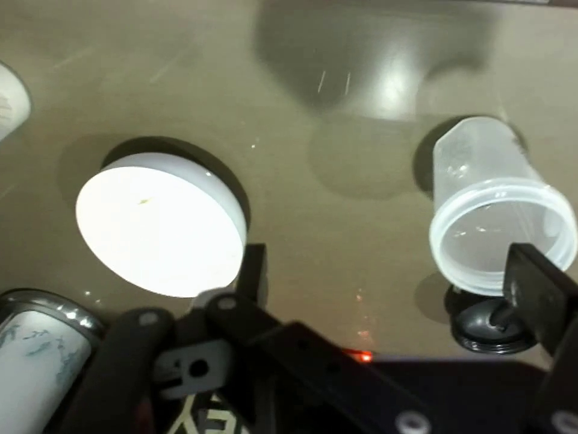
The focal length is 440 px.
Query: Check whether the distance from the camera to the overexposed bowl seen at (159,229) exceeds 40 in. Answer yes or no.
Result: no
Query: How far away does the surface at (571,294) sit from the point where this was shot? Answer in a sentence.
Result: The surface at (571,294) lies at roughly 5 in from the camera.
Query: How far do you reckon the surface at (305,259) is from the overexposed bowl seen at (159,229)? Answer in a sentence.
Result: In the real scene, the surface at (305,259) and the overexposed bowl seen at (159,229) are separated by 7 in, point to point.
